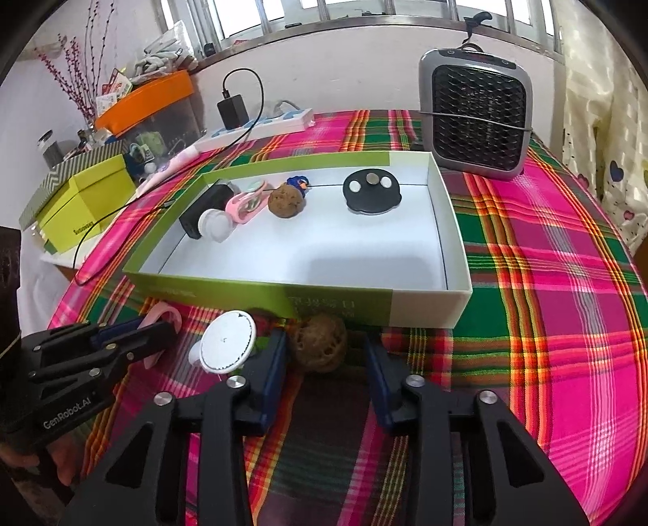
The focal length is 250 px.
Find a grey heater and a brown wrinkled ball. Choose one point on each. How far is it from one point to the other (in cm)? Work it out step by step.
Grey heater: pixel (476, 117), depth ~ 16.1 cm
Brown wrinkled ball: pixel (320, 344), depth ~ 10.4 cm
Difference in the image plane ~ 22.1 cm
Depth difference = 16.1 - 10.4 = 5.7 cm
Distance = sqrt(difference in the image plane**2 + depth difference**2) = sqrt(22.1**2 + 5.7**2) = 22.8 cm
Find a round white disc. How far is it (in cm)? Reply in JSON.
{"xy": [229, 342], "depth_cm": 10.5}
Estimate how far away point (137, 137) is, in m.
0.411
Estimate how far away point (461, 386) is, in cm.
10.1
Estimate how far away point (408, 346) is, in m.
0.120
